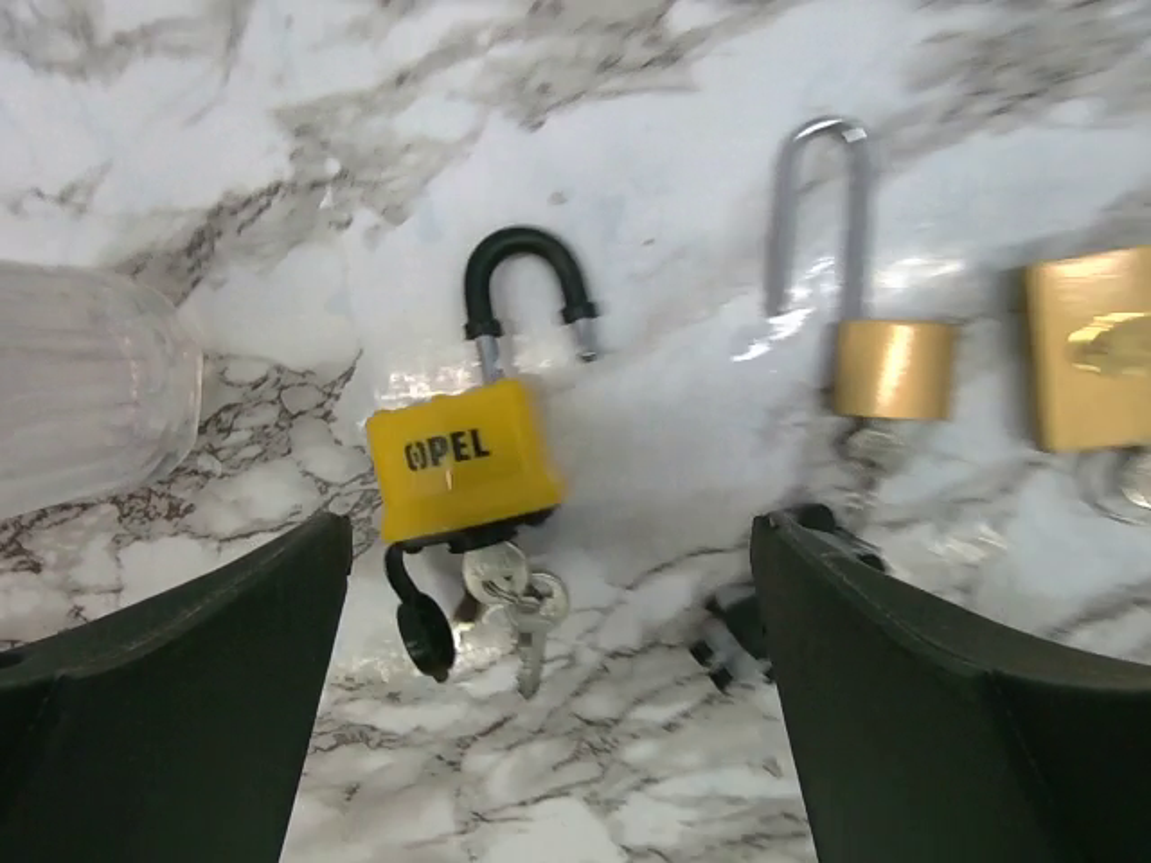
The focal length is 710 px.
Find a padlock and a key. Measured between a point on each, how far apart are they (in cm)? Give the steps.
Padlock: at (464, 471), depth ~ 17.9 cm
Key: at (536, 612), depth ~ 21.0 cm
Difference across the image ~ 4.6 cm
Depth difference = 21.0 - 17.9 = 3.1 cm
Total distance = sqrt(difference across the image**2 + depth difference**2) = sqrt(4.6**2 + 3.1**2) = 5.5 cm
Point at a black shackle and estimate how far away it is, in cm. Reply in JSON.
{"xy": [517, 241], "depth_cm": 18.9}
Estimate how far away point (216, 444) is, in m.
0.211
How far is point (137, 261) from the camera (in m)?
0.205
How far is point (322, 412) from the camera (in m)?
0.208
